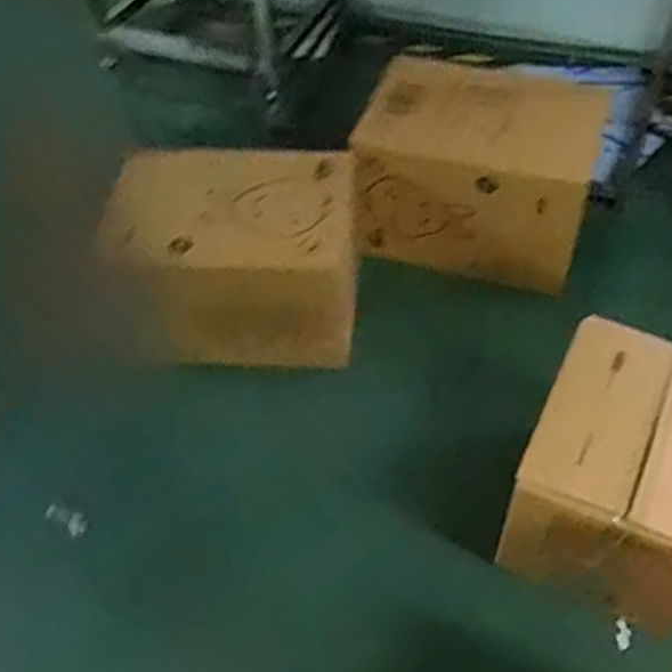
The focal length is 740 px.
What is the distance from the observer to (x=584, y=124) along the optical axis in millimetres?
1539

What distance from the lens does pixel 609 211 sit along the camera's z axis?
185.7cm

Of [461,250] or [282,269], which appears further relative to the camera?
[461,250]

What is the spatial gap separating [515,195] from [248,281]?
0.606 m

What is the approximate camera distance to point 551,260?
5.697 feet

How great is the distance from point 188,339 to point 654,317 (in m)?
1.177

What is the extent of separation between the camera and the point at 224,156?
1553mm

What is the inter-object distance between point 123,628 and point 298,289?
0.845m

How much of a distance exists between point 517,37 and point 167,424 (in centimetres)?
152.6

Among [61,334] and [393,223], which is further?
[393,223]

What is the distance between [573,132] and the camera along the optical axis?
154.6 centimetres

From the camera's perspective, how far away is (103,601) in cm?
163.9

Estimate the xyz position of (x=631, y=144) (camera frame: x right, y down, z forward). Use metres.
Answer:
(0.751, -0.485, 1.849)

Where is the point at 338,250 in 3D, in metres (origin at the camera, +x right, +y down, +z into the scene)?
(0.007, -0.175, 1.532)

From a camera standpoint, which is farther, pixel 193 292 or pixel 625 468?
pixel 193 292

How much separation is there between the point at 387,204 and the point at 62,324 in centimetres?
75.3

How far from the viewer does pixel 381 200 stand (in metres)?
1.716

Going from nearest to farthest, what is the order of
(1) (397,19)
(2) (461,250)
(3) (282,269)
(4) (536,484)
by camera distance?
(4) (536,484)
(3) (282,269)
(2) (461,250)
(1) (397,19)

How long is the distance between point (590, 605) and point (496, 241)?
81.0cm

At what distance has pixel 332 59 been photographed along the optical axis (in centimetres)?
224.8

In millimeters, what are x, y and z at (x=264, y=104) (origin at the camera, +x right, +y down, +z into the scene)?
(-207, -678, 2227)

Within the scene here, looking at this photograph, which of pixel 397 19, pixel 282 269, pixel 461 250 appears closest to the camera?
pixel 282 269

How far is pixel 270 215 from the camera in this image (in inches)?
60.72
